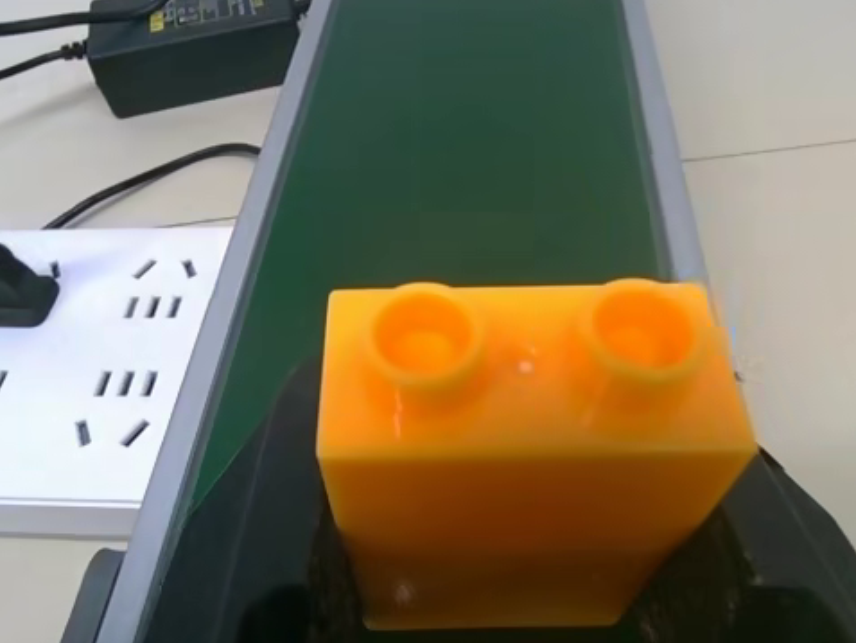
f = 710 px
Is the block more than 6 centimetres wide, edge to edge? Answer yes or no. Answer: No
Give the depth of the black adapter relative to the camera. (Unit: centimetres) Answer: 30.3
